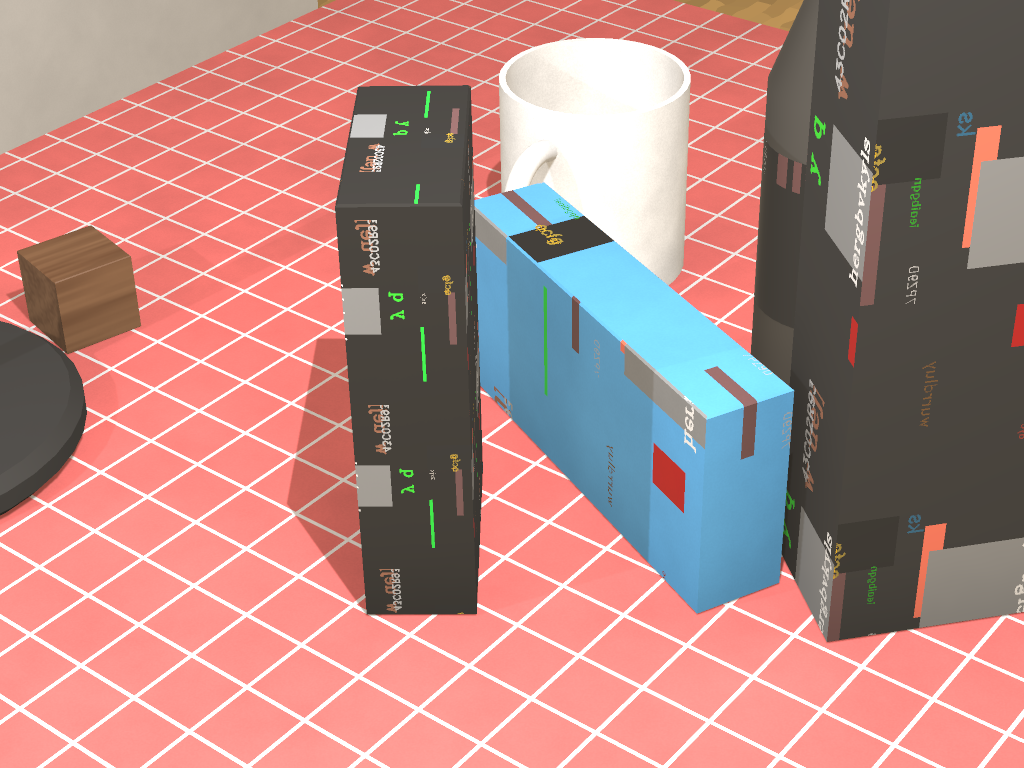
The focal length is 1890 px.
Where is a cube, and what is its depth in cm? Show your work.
Pixel: (79, 288)
Edge pixels: (61, 235), (98, 342)
Size in pixels = √((98 − 61)² + (342 − 235)²) = 113 px
Actual size ≈ 5.2 cm
Distance from the camera = focal length × actual size / size in pixels = 1890 × 5.2 / 113 = 87.0 cm
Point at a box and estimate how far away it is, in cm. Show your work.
Pixel: (413, 345)
Edge pixels: (401, 86), (417, 613)
Size in pixels = √((417 − 401)² + (613 − 86)²) = 527 px
Actual size ≈ 19.1 cm
Distance from the camera = focal length × actual size / size in pixels = 1890 × 19.1 / 527 = 68.5 cm
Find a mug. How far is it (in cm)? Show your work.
Pixel: (603, 151)
Edge pixels: (501, 156), (686, 163)
Size in pixels = √((686 − 501)² + (163 − 156)²) = 185 px
Actual size ≈ 8.4 cm
Distance from the camera = focal length × actual size / size in pixels = 1890 × 8.4 / 185 = 85.8 cm
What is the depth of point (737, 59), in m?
1.100
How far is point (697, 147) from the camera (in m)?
1.006
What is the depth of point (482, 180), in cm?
97.9
